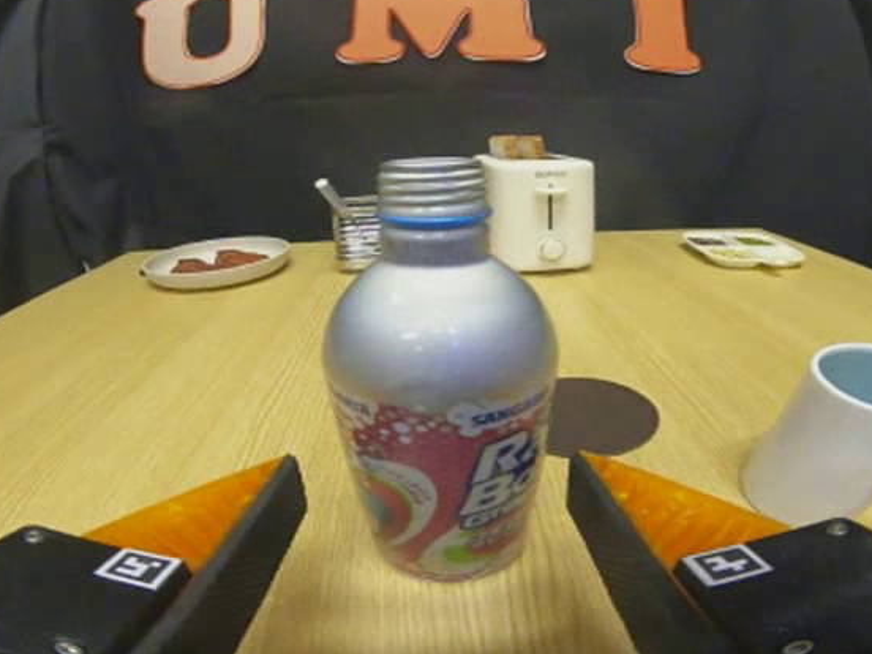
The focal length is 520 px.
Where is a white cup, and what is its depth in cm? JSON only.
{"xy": [841, 446], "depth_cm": 15.6}
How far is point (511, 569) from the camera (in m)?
0.186
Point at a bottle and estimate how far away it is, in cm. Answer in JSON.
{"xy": [441, 340], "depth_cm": 12.8}
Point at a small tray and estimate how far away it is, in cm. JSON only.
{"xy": [729, 245], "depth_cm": 64.2}
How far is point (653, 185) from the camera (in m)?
0.832
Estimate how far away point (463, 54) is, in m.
0.789
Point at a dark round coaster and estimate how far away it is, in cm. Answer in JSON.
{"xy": [602, 414], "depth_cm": 30.1}
